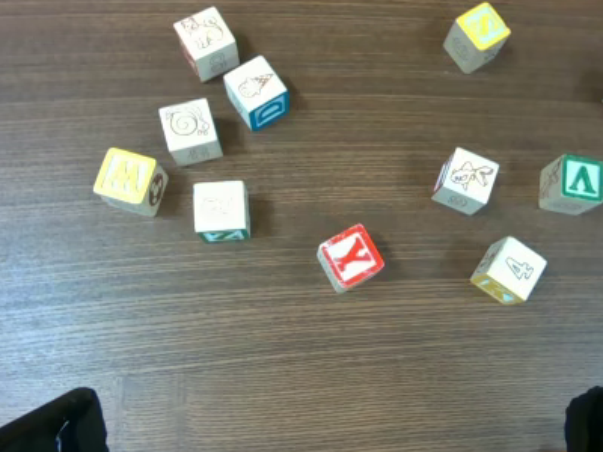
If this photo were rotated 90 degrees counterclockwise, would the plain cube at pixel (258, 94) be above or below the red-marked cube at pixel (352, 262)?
Below
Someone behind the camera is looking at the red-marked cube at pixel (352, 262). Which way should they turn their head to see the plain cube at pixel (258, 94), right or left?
Left
